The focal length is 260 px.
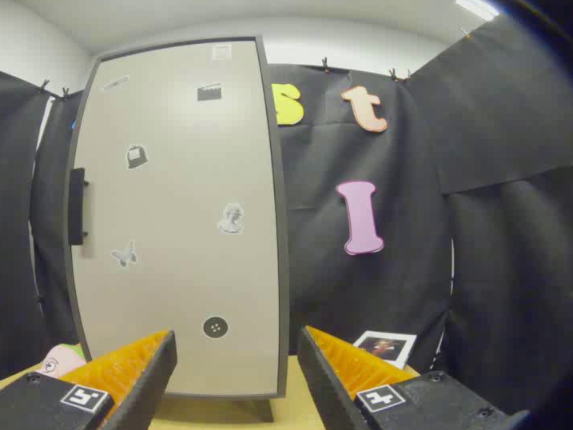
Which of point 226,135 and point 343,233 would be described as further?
point 343,233

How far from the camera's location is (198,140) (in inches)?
15.45

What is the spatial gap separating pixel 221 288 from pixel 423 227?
0.975 metres

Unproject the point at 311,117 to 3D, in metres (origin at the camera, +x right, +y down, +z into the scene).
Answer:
(0.135, -0.517, 1.128)

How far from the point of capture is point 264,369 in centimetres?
38.0

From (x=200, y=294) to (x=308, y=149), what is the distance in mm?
919

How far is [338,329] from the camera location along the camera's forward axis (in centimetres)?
101.9

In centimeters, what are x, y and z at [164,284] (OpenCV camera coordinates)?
(-19.4, 12.6, 36.1)

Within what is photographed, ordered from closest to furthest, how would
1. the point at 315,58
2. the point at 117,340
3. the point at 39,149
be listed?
the point at 117,340 < the point at 39,149 < the point at 315,58

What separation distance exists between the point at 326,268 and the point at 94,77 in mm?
1081

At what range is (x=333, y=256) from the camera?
1048 mm

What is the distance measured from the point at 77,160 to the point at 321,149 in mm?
955

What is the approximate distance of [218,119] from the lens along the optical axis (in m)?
0.403

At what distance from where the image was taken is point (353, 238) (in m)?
1.049

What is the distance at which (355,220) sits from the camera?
105.7 cm

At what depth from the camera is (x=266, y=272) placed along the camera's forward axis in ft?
1.294

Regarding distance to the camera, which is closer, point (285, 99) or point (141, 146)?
point (141, 146)

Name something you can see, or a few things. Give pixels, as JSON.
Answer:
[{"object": "small white-bordered photo card", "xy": [385, 347]}, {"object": "black cloth wall", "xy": [519, 220]}]
